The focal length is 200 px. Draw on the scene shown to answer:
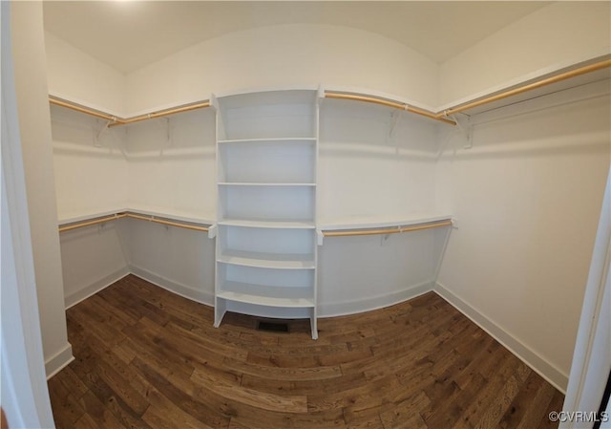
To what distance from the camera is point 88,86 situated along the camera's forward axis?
1990 mm

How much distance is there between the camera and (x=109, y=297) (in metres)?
1.98

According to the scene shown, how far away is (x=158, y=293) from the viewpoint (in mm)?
2072

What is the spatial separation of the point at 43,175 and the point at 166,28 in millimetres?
1500

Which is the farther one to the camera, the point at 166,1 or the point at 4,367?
the point at 166,1

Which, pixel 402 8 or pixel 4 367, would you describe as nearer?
pixel 4 367

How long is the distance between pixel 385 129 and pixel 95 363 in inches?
113

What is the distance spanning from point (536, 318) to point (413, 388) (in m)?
1.05

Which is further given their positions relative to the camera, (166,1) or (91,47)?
(91,47)

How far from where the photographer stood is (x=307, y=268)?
154 centimetres

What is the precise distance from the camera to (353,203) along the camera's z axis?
1858 mm

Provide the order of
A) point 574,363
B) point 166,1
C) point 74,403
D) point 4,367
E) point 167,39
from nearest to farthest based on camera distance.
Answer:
point 4,367 < point 574,363 < point 74,403 < point 166,1 < point 167,39

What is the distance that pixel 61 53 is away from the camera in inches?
71.0

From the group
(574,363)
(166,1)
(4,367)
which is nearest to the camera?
(4,367)

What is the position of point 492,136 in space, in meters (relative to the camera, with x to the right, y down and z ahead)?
(1.55, -0.65, 1.63)

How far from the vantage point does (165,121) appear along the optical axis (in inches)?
79.7

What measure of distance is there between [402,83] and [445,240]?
5.35 feet

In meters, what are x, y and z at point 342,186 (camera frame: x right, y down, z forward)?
(0.34, -0.26, 1.82)

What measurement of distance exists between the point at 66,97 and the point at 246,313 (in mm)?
2307

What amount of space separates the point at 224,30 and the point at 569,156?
2743 millimetres

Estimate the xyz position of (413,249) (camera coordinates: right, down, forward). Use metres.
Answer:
(1.15, 0.38, 2.08)

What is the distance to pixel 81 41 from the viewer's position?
1.82 m

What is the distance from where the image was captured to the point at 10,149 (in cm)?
43
